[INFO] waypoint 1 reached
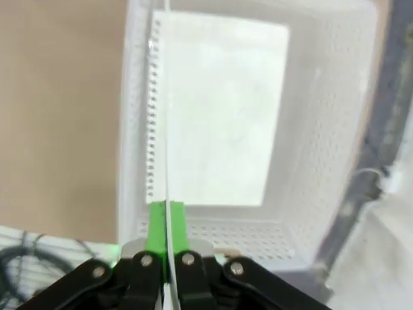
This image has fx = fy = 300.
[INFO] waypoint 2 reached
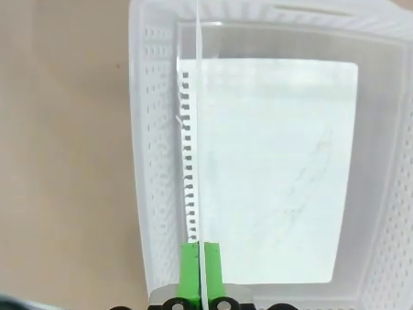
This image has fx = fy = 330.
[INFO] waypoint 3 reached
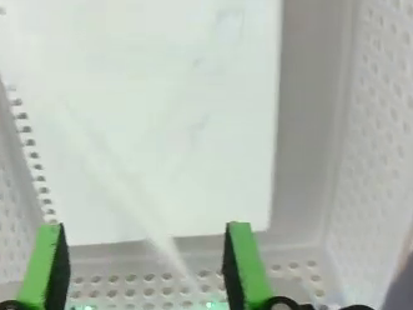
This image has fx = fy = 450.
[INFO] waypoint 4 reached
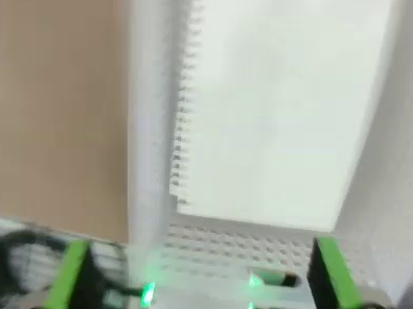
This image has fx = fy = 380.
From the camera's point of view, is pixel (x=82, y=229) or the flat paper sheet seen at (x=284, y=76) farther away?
pixel (x=82, y=229)

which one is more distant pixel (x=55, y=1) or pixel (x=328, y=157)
pixel (x=328, y=157)

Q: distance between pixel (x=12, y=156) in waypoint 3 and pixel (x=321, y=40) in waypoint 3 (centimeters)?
around 18.0cm

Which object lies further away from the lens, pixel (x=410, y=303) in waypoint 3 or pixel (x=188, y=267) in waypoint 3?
pixel (x=410, y=303) in waypoint 3

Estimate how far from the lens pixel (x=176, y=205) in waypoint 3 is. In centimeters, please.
around 27.1cm

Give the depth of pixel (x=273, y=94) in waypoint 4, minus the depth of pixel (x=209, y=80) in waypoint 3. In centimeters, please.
4.7cm

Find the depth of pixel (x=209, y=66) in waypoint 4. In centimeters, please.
around 26.8cm

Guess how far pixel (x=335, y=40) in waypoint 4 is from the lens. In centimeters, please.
around 24.9cm

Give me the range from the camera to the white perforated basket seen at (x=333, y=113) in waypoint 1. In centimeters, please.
around 28.6cm

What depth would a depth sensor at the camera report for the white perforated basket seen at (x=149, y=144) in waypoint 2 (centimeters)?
around 21.2cm

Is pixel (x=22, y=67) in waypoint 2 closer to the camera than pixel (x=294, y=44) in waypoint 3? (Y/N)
N

